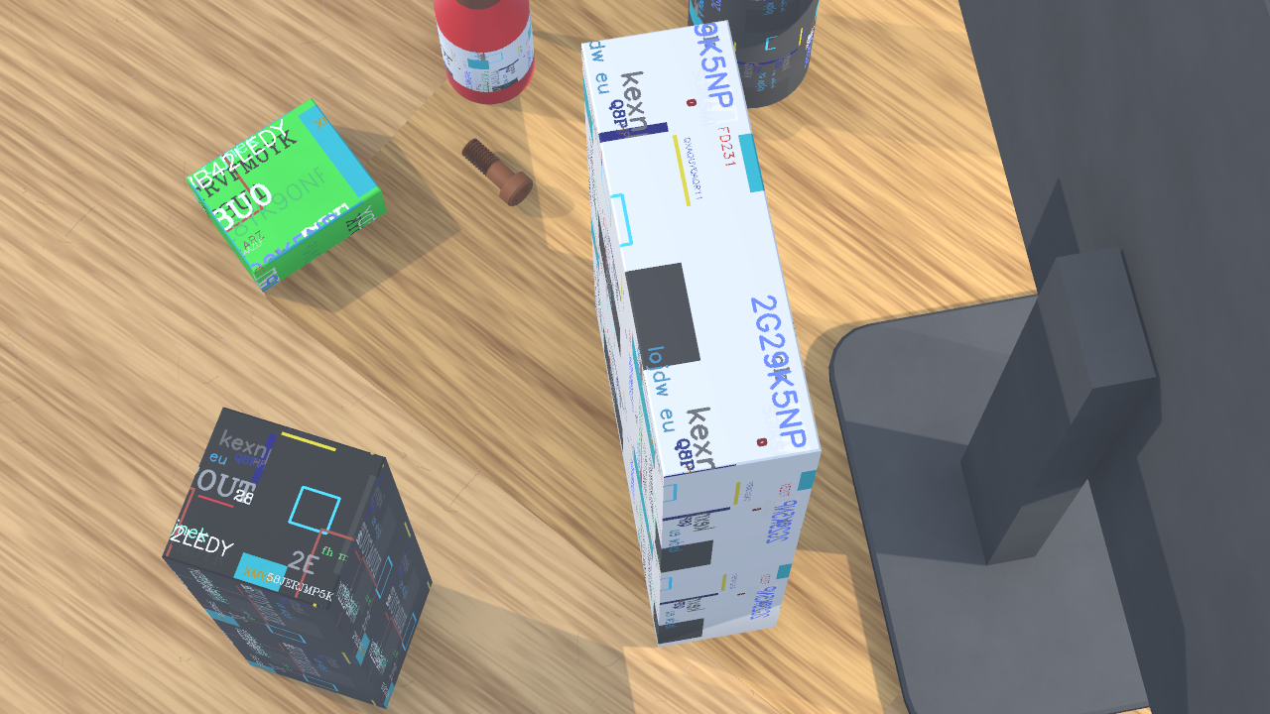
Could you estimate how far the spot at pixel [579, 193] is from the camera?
45.6 in
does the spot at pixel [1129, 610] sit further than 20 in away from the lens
Yes
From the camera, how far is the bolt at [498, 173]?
45.1 in
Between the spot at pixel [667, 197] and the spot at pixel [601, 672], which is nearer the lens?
The spot at pixel [667, 197]
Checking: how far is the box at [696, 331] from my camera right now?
32.1 in
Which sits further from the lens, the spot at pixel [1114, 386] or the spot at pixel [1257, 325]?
The spot at pixel [1114, 386]
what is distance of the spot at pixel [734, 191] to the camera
32.9 in
